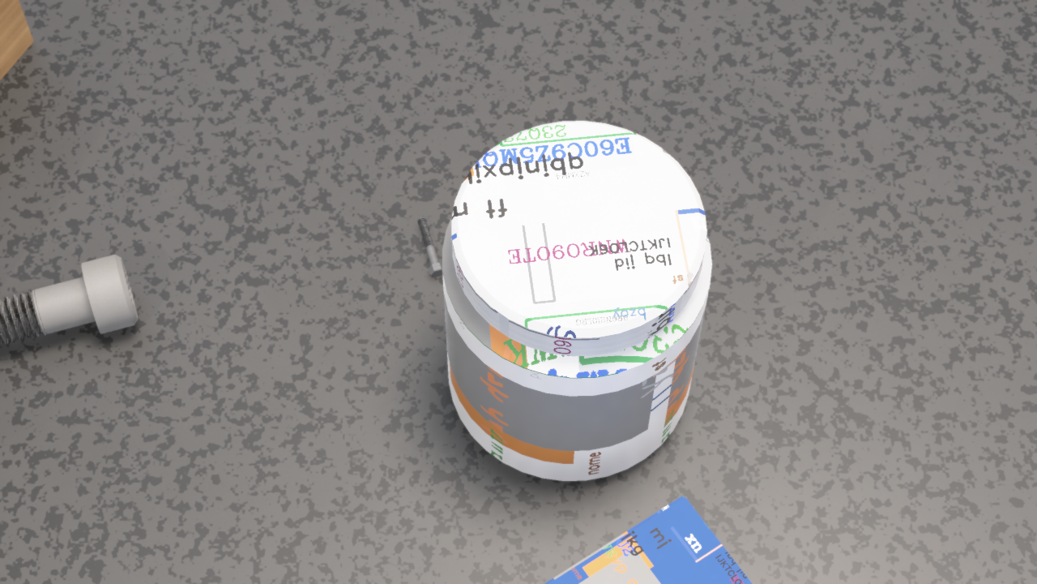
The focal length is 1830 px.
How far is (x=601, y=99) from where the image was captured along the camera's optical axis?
677 mm

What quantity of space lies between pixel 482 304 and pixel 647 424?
80mm

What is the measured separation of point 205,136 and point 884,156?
247 mm

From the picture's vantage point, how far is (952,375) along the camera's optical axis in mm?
621

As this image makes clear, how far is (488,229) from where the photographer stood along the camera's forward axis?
53.2 centimetres

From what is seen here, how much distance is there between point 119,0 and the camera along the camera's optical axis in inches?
27.52

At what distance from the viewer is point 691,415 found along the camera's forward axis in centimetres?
61.3

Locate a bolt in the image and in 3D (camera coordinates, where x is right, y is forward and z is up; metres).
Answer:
[430,249], at (-0.031, 0.640, 0.015)

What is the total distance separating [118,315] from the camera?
61.2 centimetres

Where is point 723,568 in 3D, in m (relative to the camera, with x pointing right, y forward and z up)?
(0.062, 0.555, -0.084)

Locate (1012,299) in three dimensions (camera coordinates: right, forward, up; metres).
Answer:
(0.171, 0.636, -0.003)

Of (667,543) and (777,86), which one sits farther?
(777,86)

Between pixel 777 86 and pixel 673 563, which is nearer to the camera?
pixel 673 563

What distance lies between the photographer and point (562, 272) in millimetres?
525

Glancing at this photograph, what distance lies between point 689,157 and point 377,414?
5.94 inches

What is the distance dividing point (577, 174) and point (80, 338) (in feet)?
0.635

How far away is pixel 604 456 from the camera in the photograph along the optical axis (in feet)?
1.906

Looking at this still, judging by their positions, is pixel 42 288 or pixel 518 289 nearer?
pixel 518 289
